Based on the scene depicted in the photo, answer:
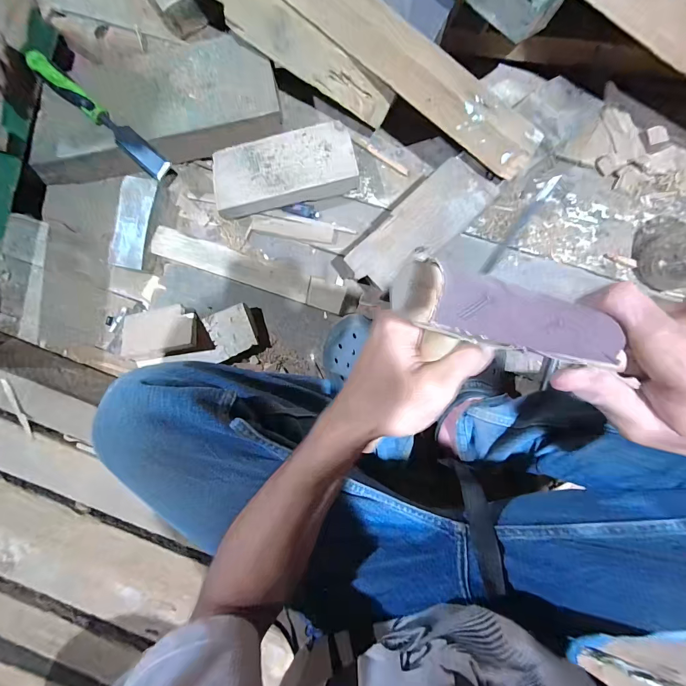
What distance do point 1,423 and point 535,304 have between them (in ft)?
2.47

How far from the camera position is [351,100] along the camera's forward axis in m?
0.57

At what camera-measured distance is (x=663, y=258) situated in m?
0.58

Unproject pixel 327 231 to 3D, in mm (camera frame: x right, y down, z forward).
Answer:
(-29, -206, 639)

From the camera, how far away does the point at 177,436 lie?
291 mm

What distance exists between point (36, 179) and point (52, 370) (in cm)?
35.9

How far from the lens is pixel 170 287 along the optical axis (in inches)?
25.25

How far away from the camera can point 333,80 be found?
555 mm

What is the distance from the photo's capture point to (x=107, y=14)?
2.200 feet

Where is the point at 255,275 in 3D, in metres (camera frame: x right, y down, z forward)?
(-0.158, -0.121, 0.622)

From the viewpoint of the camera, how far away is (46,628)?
581 mm

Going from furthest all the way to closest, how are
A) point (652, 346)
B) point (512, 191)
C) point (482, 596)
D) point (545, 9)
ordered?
1. point (512, 191)
2. point (545, 9)
3. point (482, 596)
4. point (652, 346)

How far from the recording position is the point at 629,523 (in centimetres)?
31.7

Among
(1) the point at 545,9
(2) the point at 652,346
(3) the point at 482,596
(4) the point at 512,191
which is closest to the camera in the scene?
(2) the point at 652,346

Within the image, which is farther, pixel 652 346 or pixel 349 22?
pixel 349 22

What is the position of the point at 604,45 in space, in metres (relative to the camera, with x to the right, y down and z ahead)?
(0.387, -0.440, 0.512)

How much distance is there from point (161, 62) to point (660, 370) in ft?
2.56

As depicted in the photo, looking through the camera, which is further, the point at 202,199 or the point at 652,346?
the point at 202,199

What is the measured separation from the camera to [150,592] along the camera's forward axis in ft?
1.79

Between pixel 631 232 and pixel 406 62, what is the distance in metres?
0.48

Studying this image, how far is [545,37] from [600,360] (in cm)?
64.1

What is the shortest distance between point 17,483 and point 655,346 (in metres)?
0.80

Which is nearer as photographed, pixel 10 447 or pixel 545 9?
pixel 545 9
